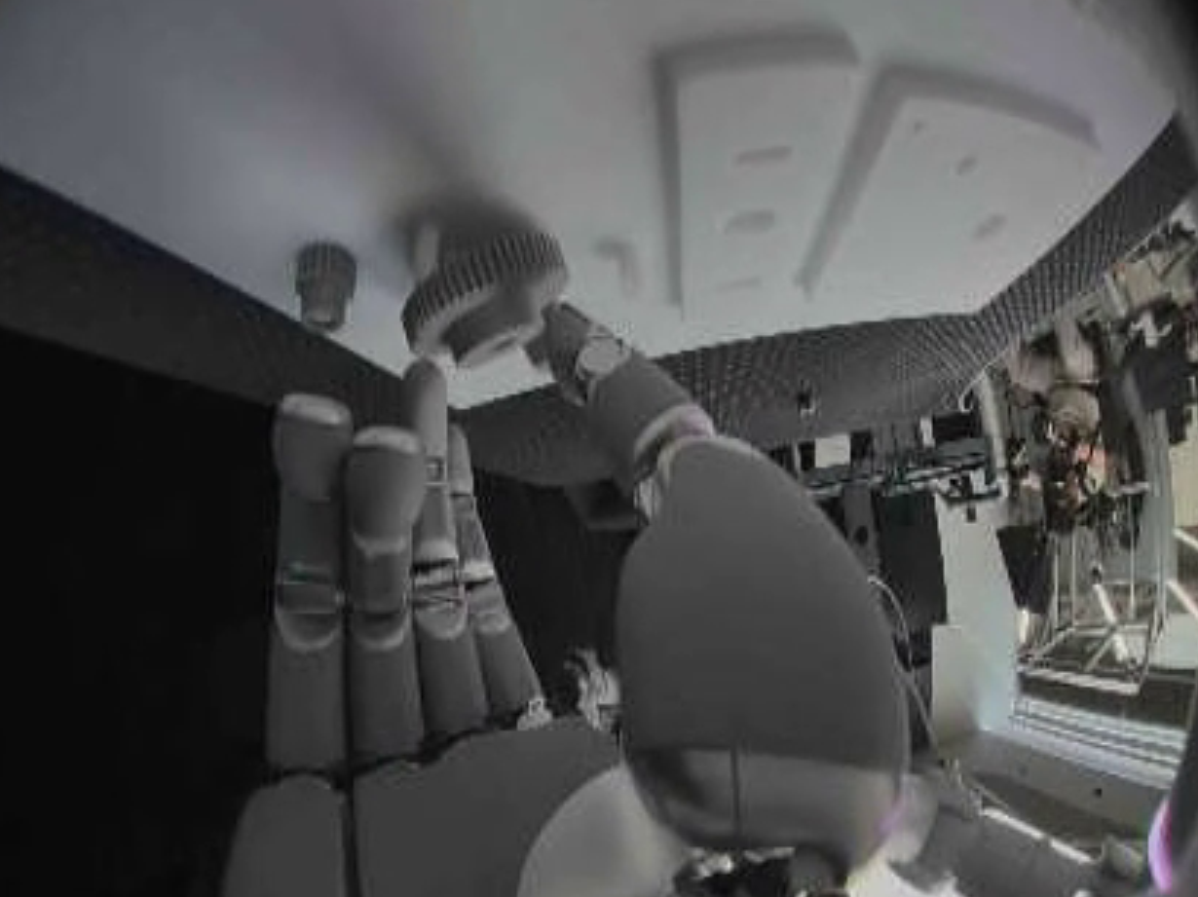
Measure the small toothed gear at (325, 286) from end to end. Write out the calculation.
Physical span ≈ 2.6 cm
Opposite edges: (325, 243), (325, 331)
Apparent span = 331 - 243 = 88 px
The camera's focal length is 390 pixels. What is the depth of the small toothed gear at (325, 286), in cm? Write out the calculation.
Depth = focal length × physical span / apparent span = 390 × 2.6 / 88 = 11.5 cm
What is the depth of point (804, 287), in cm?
16.1
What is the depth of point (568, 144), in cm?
9.5
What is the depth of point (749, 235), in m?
0.126
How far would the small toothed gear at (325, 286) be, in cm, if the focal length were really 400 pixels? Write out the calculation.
Depth = focal length × physical span / apparent span = 400 × 2.6 / 88 = 11.8 cm
